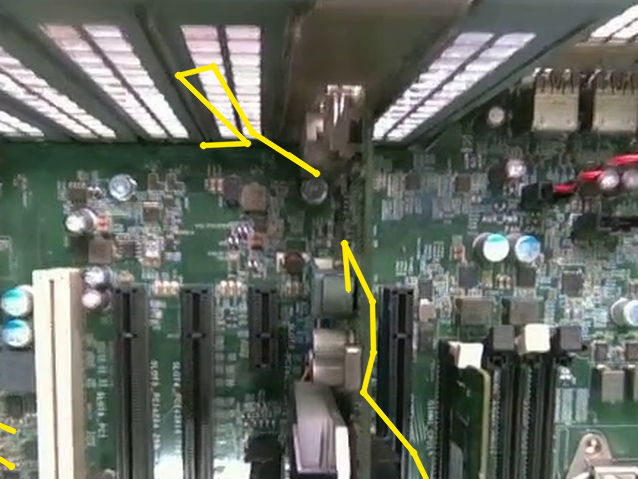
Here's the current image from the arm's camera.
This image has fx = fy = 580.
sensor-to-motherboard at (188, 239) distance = 17.6 centimetres
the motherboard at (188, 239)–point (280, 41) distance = 9.6 centimetres
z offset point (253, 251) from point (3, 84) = 6.7 centimetres
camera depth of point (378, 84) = 11.6 centimetres
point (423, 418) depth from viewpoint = 18.2 centimetres
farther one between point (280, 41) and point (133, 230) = point (133, 230)
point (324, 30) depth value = 8.8 centimetres
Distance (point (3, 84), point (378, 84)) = 7.3 centimetres
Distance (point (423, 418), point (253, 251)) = 7.6 centimetres
